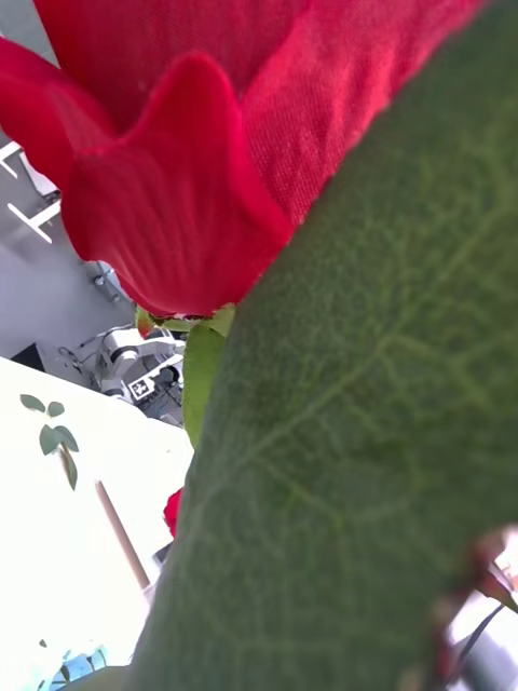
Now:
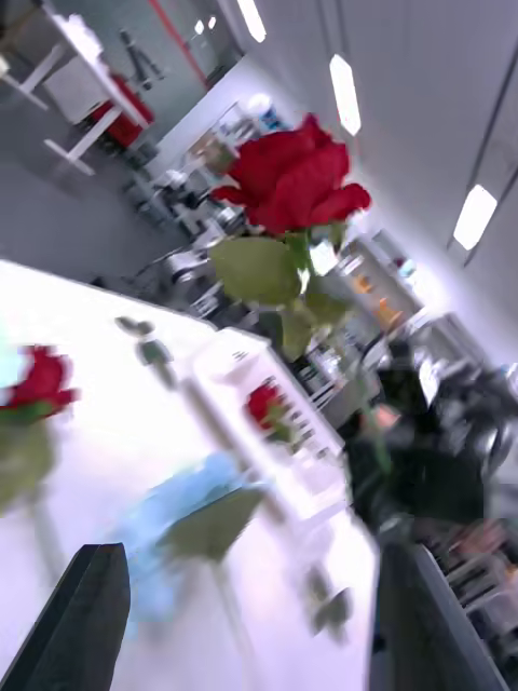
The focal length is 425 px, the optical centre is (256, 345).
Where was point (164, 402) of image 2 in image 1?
[58, 503]
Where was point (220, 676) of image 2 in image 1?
out of view
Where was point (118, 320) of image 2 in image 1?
[22, 397]
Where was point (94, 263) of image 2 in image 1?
[33, 330]
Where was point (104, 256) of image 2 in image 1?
[46, 323]
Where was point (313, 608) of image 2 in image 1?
out of view
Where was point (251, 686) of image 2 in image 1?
out of view
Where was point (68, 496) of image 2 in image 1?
out of view
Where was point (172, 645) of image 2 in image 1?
out of view
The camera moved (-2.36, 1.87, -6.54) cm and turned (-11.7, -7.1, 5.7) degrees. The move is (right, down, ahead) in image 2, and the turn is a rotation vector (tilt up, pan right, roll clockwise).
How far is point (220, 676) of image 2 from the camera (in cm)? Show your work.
Same point in image 1: out of view, so can't triangulate
Depth by eye ≈ 38.2 cm
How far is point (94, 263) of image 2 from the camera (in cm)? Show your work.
Same point in image 1: (33, 330)
Lens distortion: small
With the camera's turn undone = (33, 330) rotated by (11.7, 7.1, -5.7) degrees = (88, 264)
Parallax in x = 88 − 94 = -6 px, too small to triangulate
Depth by eye ≈ 290.9 cm
